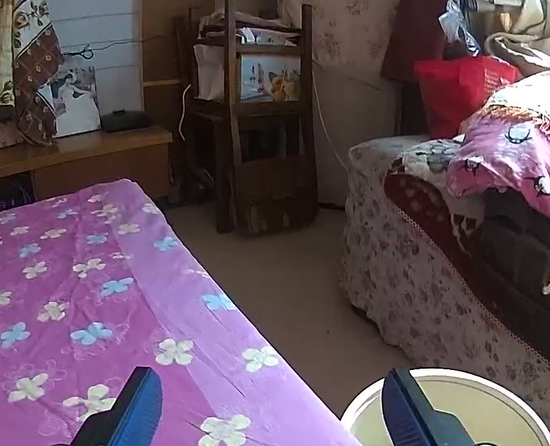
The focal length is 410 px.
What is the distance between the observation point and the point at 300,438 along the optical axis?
0.280m

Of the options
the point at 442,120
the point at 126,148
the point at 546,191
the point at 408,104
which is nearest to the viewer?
the point at 546,191

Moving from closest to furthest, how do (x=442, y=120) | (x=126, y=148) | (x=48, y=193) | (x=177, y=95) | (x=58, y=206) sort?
(x=58, y=206) → (x=442, y=120) → (x=48, y=193) → (x=126, y=148) → (x=177, y=95)

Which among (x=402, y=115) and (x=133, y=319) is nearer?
(x=133, y=319)

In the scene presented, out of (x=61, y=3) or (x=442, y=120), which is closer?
(x=442, y=120)

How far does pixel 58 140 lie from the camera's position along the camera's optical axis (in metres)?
1.487

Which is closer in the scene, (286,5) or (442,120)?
(442,120)

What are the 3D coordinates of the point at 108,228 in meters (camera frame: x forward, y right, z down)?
(0.617, -0.265, 0.004)

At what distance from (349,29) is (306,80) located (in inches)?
12.33

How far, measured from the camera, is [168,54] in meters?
1.689

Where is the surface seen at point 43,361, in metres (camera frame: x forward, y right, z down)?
(0.338, -0.227, 0.130)

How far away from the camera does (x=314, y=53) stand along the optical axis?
1.647 meters

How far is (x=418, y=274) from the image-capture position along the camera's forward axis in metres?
0.859

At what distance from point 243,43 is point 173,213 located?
2.666 ft

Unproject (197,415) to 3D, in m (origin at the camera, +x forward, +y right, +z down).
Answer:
(0.297, -0.062, 0.153)

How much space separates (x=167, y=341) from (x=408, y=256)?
64.3 cm

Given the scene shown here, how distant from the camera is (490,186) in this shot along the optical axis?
2.074 feet

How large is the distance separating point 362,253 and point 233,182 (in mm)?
620

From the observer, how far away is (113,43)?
5.070 feet

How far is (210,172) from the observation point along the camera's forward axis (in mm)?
1742

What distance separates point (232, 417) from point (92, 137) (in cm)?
147.7

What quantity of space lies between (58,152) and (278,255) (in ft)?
2.946

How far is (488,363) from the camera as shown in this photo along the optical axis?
2.268ft
